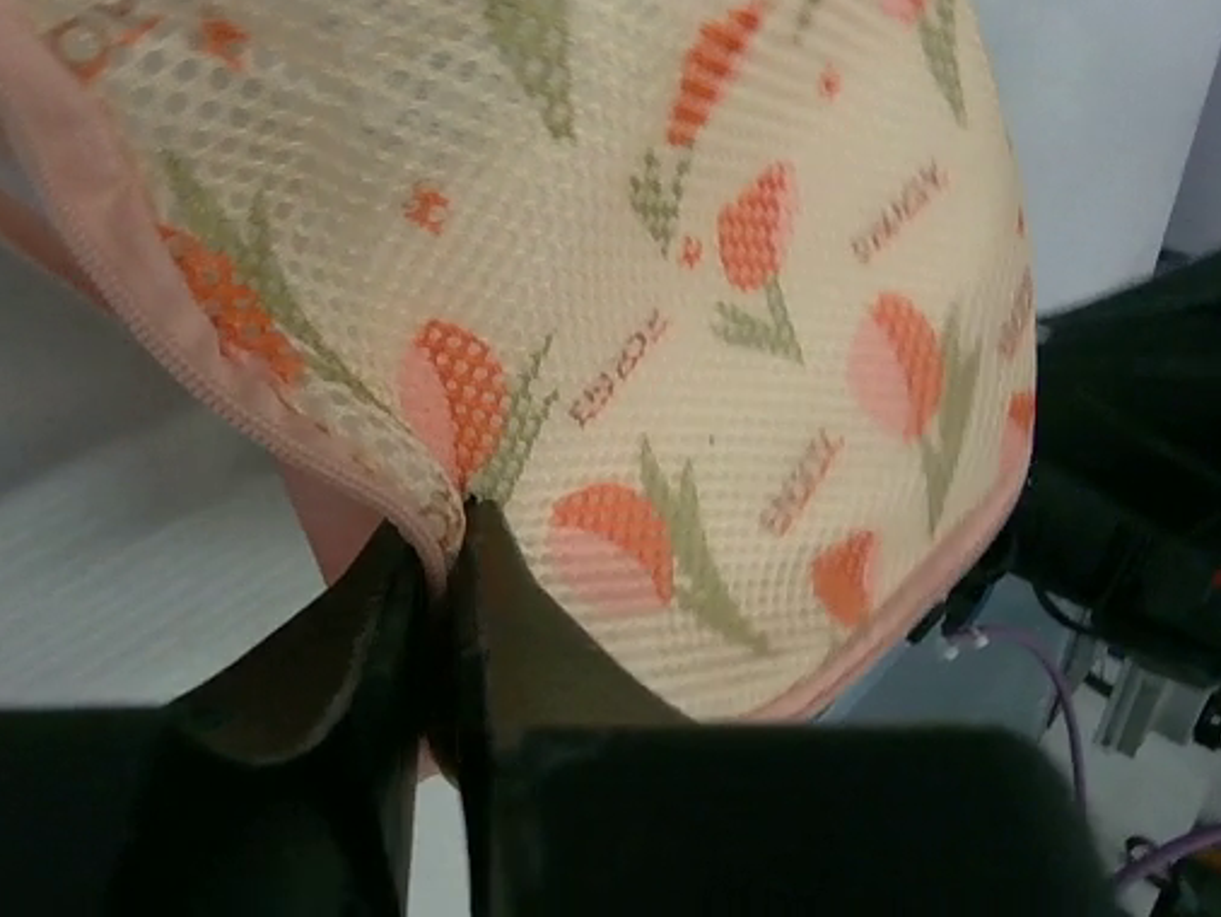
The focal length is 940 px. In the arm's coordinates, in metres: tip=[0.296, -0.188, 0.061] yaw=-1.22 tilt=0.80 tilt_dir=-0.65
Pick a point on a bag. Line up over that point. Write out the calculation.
Bag: pixel (515, 121)
Spot straight below the gripper: (290, 383)
Offset right in the picture ≈ 0.017 m
Offset up in the picture ≈ 0.055 m
Picture right, in the arm's axes = (cos(yaw), sin(yaw)) = (cos(-1.22), sin(-1.22)) = (0.344, -0.939)
Picture up, in the arm's axes = (-sin(yaw), cos(yaw)) = (0.939, 0.344)
Move = offset right · picture right + offset up · picture up = 0.017 · (0.344, -0.939) + 0.055 · (0.939, 0.344) = (0.057, 0.003) m
Target = tip + move = (0.296, -0.188) + (0.057, 0.003) = (0.353, -0.185) m
Distance to move = √(0.057² + 0.003²) = 0.057 m
Already lined up (within 0.02 m)? 0.057 ≥ 0.02, so no
